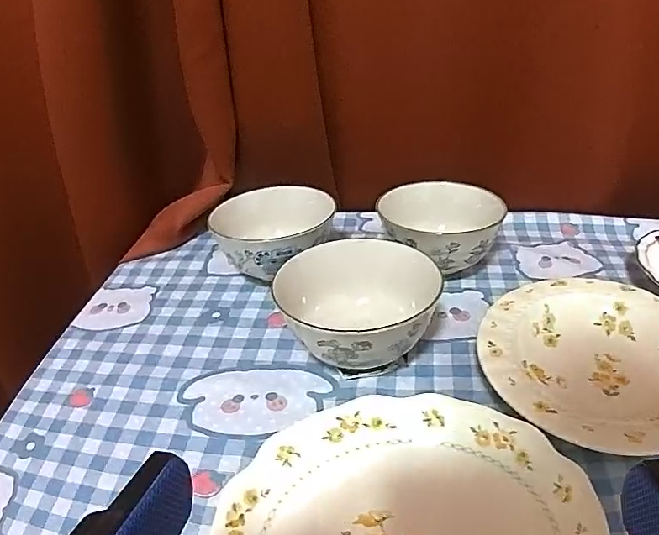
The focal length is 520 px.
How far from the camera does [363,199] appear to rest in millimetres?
644

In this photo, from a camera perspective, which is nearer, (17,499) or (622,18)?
(17,499)

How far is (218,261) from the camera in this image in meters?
0.575

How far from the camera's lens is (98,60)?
1.803 ft

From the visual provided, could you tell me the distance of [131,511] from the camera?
86 millimetres

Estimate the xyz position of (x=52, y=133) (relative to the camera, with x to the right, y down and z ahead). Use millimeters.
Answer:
(-345, -168, 559)

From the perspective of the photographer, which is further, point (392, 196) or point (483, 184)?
point (483, 184)

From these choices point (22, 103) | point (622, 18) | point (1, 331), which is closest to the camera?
point (622, 18)

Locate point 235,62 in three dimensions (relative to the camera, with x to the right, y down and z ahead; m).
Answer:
(-0.108, -0.226, 0.535)

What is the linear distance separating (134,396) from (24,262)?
1.359 feet

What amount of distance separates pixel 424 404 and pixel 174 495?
238mm

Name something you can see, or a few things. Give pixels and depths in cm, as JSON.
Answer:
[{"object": "deep yellow-flowered plate", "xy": [605, 364], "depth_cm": 36.8}, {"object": "blue checked tablecloth", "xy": [164, 360], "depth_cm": 43.3}]

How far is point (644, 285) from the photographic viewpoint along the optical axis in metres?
0.472

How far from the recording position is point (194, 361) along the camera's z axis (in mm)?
429

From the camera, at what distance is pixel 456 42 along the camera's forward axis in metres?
0.517

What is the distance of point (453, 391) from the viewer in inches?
14.64

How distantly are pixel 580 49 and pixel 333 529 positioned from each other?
53.3 cm

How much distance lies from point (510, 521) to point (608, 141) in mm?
481
